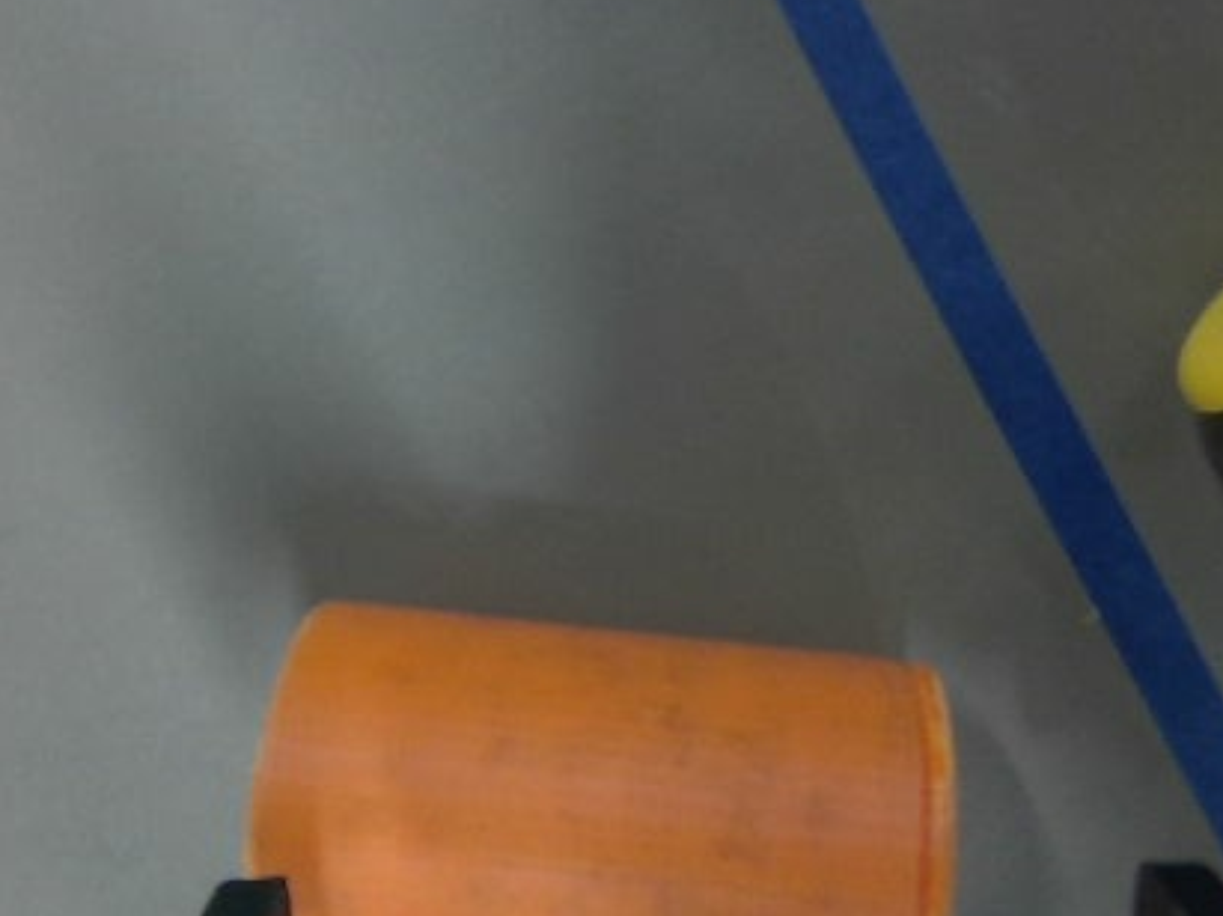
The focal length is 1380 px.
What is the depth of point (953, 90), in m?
0.19
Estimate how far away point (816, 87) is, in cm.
19.0
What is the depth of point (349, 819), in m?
0.16
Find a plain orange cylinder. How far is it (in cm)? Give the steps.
Position in the image: (694, 828)
Edge pixels: (256, 781), (954, 855)
Span in the image = √((954 − 256)² + (855 − 781)²) = 702 px
Physical span ≈ 8.1 cm
Depth = focal length × physical span / span in the image = 1380 × 8.1 / 702 = 15.9 cm
